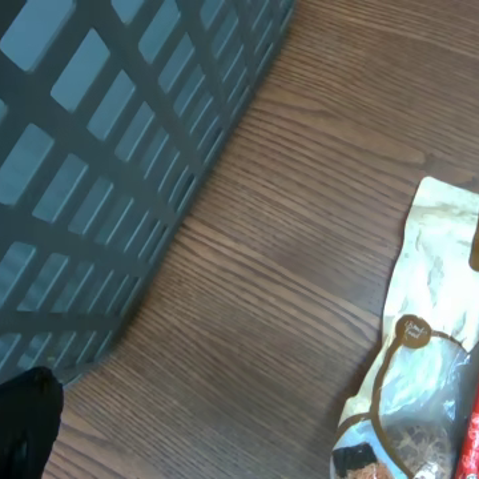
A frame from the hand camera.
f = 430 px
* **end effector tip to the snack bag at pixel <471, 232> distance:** 9 inches.
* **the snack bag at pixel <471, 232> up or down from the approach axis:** Down.
